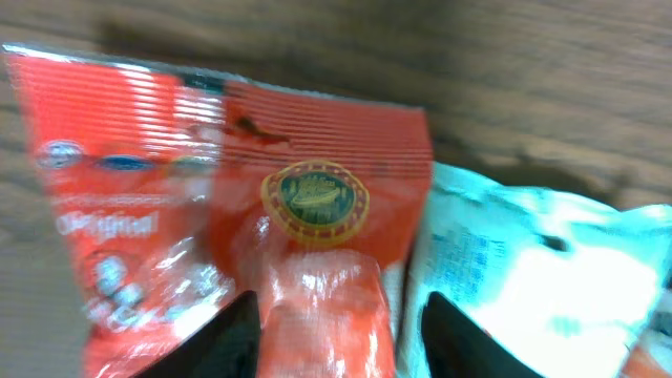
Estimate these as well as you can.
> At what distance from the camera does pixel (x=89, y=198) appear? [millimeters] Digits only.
97
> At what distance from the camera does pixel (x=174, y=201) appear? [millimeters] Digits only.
100
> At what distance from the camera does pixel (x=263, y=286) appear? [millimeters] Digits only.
97
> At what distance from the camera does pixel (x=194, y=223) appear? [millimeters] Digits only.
101
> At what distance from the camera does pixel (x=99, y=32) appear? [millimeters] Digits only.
108
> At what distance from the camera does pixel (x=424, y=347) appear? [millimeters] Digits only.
90
